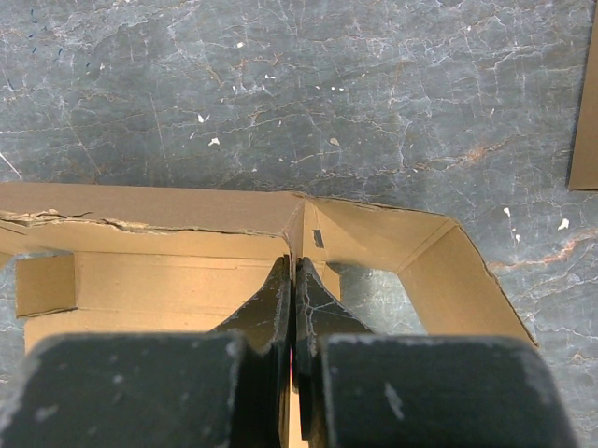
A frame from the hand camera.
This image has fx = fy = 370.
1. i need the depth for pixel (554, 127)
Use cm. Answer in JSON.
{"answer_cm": 30.1}
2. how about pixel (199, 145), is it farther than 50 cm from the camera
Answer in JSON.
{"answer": false}
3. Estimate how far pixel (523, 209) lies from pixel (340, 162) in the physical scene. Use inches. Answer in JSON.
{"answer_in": 6.4}
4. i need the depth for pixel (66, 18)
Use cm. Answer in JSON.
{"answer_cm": 34.6}
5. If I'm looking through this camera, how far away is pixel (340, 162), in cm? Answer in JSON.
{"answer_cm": 32.6}
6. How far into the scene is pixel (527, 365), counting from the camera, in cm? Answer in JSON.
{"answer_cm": 3.3}
